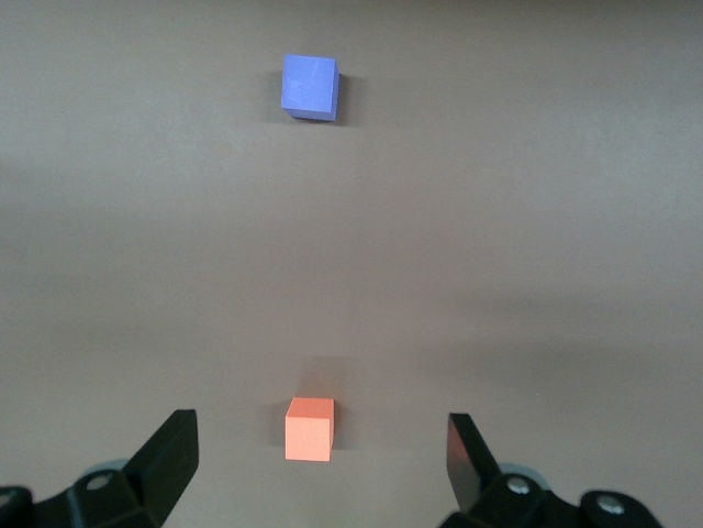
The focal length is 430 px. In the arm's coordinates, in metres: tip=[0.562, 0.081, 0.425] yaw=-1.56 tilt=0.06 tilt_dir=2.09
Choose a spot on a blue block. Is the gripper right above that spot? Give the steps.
Blue block: at (311, 77)
Spot straight below the gripper: (358, 264)
Error right in the picture ≈ -0.052 m
Error up in the picture ≈ 0.229 m
Picture right, in the arm's axes = (cos(yaw), sin(yaw)) = (cos(-1.56), sin(-1.56)) = (0.011, -1.000)
Picture up, in the arm's axes = (-sin(yaw), cos(yaw)) = (1.000, 0.011)
Move = error right · picture right + error up · picture up = -0.052 · (0.011, -1.000) + 0.229 · (1.000, 0.011) = (0.228, 0.055) m
Goal = tip + move = (0.562, 0.081) + (0.228, 0.055) = (0.790, 0.136) m
Length of the move = √(0.228² + 0.055²) = 0.235 m
Lined up (within 0.02 m)? 0.235 ≥ 0.02, so no
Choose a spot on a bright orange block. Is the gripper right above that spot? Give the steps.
Bright orange block: at (311, 415)
Spot straight below the gripper: (358, 264)
Error right in the picture ≈ -0.065 m
Error up in the picture ≈ -0.201 m
Picture right, in the arm's axes = (cos(yaw), sin(yaw)) = (cos(-1.56), sin(-1.56)) = (0.011, -1.000)
Picture up, in the arm's axes = (-sin(yaw), cos(yaw)) = (1.000, 0.011)
Move = error right · picture right + error up · picture up = -0.065 · (0.011, -1.000) + (-0.201) · (1.000, 0.011) = (-0.202, 0.063) m
Goal = tip + move = (0.562, 0.081) + (-0.202, 0.063) = (0.360, 0.144) m
Length of the move = √((-0.202)² + 0.063²) = 0.212 m
Lined up (within 0.02 m)? 0.212 ≥ 0.02, so no
